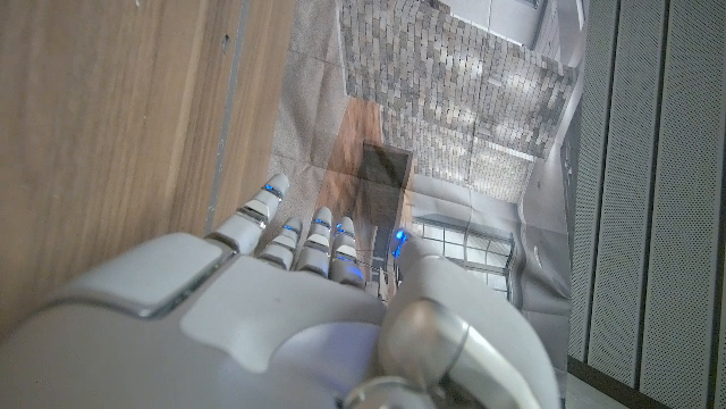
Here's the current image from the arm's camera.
1. Need to know how much deeper the spot at (336, 117) is than the spot at (151, 98). [centimeters] Round it.
43
2. distance camera the spot at (456, 169)
[centimeters] Round it.
64
3. What's the camera depth reading for the spot at (475, 188)? [centimeters] Round it.
65
4. I'd like the distance from the camera to the spot at (94, 264). [centimeters] Round it.
12
5. Please determine whether the spot at (584, 148) is closer to the camera than the spot at (521, 202). Reply YES or NO.
NO.
6. Not the pixel distance, the real one: how far is the spot at (336, 117) from the spot at (521, 202)? [centimeters] Round it.
53
